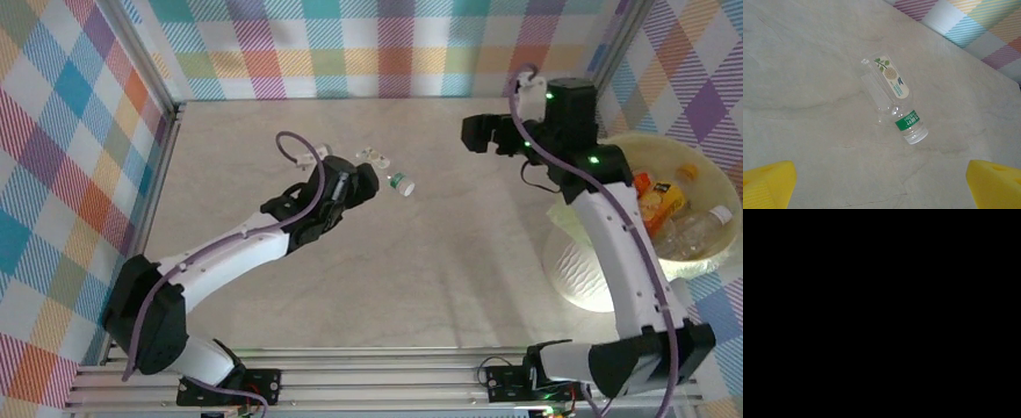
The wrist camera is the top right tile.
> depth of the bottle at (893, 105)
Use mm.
287 millimeters.
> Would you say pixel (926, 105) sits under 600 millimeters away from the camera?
Yes.
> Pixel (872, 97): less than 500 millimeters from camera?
Yes.
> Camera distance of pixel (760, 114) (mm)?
224 millimeters.
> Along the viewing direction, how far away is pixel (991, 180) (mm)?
75 millimeters.
